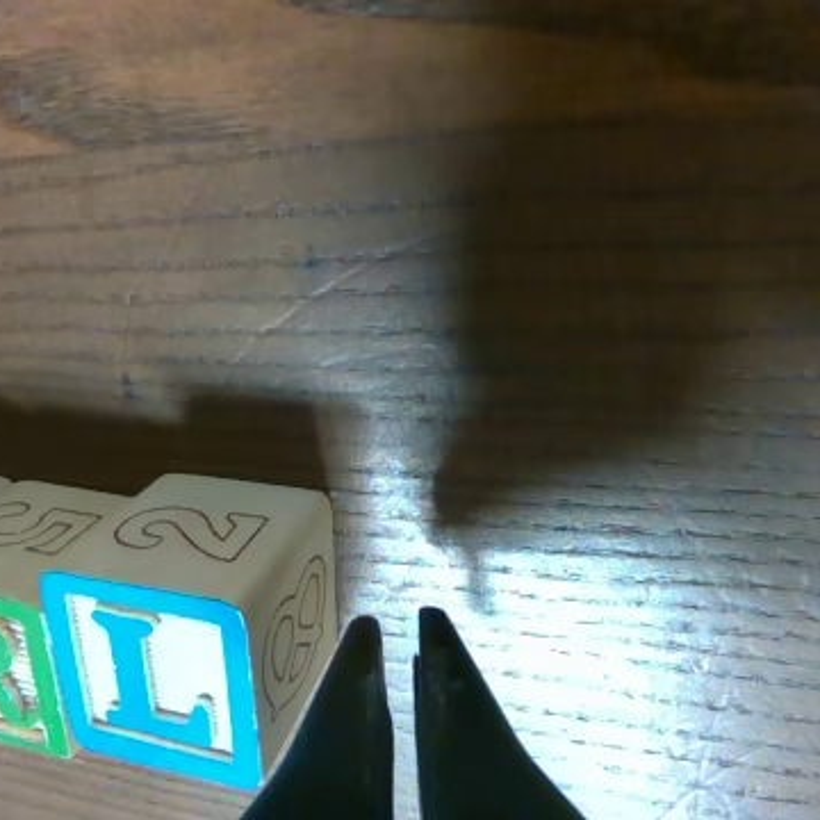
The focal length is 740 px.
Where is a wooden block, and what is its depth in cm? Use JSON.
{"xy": [190, 588], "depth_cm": 9.1}
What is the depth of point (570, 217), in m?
0.091
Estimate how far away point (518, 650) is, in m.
0.114
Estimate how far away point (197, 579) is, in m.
0.092
